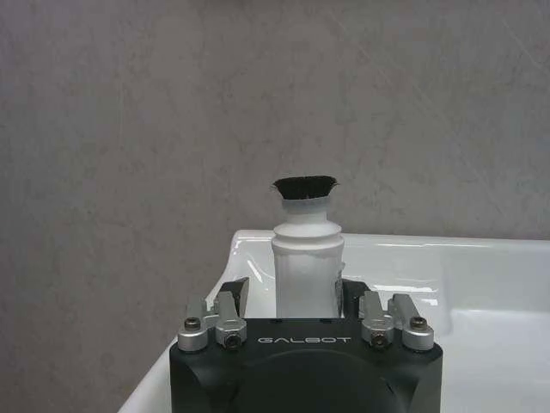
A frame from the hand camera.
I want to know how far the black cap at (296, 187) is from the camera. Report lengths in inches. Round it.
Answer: 7 inches.
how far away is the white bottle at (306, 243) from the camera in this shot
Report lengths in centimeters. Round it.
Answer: 17 centimeters.
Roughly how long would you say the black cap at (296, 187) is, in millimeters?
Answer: 29 millimeters.
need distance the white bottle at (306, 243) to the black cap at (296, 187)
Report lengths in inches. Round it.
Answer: 1 inch.
